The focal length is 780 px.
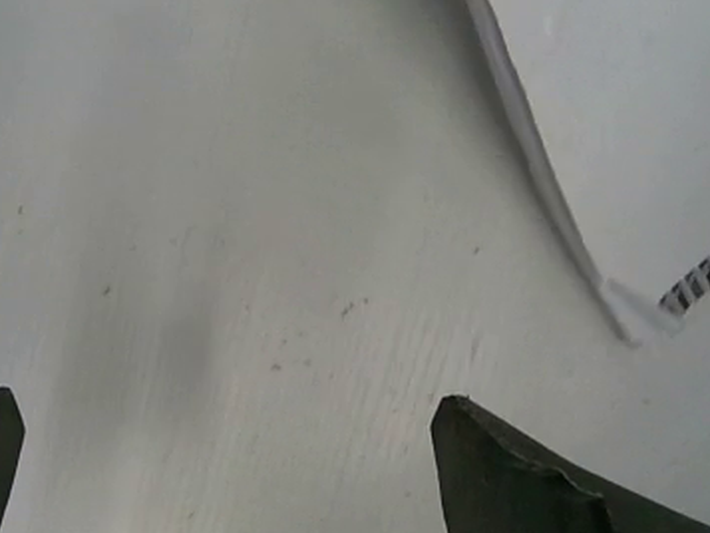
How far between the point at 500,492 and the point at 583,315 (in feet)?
0.716

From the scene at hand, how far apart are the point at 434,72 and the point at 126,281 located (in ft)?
0.447

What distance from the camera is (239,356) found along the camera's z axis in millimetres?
271

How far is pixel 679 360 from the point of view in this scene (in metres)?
0.337

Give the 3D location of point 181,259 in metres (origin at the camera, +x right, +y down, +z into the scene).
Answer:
(-0.060, -0.002, 0.264)

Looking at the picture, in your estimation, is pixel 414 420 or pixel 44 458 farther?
pixel 414 420

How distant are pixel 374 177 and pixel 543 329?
91 mm

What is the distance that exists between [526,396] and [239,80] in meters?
0.162

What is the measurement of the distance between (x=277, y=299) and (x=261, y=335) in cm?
1.4

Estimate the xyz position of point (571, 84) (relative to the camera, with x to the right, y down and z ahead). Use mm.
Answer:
(82, -69, 315)

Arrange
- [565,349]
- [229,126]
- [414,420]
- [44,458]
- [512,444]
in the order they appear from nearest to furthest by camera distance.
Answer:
[512,444], [44,458], [229,126], [414,420], [565,349]

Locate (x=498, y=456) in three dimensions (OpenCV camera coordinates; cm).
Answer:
(2.1, 2.8, 11.5)

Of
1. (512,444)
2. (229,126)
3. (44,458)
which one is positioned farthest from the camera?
(229,126)

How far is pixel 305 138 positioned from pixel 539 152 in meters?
0.094

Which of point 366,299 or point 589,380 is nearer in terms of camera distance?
point 366,299

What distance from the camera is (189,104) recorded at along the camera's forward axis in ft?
0.871

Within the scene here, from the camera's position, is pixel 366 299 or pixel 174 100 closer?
pixel 174 100

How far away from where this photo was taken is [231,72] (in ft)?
0.889

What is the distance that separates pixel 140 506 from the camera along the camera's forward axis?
0.258m

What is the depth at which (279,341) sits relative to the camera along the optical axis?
0.276 metres

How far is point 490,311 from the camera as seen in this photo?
30.6 cm

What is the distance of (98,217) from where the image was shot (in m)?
0.254

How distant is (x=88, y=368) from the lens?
0.827 feet
